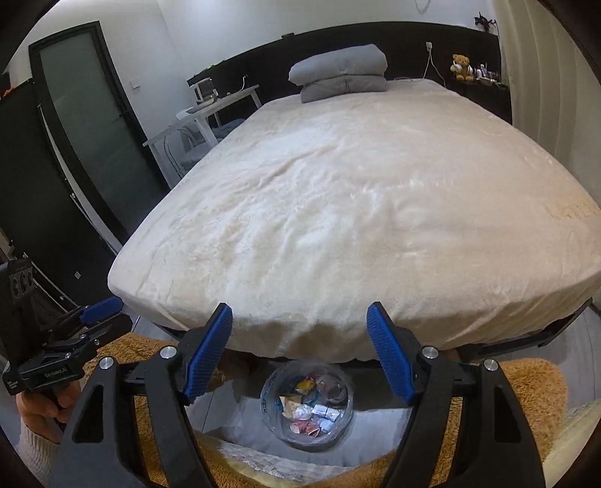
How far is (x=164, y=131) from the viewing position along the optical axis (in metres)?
1.190

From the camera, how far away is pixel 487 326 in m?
0.255

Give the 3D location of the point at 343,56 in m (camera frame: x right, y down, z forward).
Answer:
(0.312, -1.299, 1.127)

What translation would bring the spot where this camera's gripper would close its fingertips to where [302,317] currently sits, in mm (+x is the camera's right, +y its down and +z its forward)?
(6, 64, 200)

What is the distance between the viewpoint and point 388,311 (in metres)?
0.291

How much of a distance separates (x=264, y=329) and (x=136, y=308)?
0.419 m

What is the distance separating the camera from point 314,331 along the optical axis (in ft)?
1.077

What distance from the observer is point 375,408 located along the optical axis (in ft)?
1.747

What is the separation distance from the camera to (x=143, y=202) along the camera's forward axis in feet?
4.739

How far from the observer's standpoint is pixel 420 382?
6.3 centimetres

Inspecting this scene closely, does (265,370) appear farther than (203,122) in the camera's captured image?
No

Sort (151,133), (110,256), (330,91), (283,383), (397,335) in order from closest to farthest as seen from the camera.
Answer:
1. (397,335)
2. (283,383)
3. (110,256)
4. (330,91)
5. (151,133)

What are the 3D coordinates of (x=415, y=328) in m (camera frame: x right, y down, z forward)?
(0.169, 0.114, 0.287)

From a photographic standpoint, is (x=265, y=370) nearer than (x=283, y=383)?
No

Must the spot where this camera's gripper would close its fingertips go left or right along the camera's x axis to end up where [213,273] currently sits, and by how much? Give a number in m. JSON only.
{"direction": "left", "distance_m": 0.161}

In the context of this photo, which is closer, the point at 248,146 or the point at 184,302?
the point at 184,302

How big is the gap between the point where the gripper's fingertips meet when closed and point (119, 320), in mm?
154

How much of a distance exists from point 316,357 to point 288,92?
2.118 metres

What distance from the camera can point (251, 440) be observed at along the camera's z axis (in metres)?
0.545

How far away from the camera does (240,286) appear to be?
38.4 cm

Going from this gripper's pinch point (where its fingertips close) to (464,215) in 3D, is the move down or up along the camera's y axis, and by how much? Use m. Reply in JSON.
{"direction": "up", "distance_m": 0.094}

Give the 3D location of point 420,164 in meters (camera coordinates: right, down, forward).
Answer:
(0.279, -0.191, 0.446)

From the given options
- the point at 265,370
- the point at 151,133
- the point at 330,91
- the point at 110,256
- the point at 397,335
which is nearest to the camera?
the point at 397,335

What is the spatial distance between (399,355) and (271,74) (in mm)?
2258

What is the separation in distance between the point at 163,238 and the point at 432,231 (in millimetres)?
597

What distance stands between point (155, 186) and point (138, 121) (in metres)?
0.573

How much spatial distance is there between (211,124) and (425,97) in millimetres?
2035
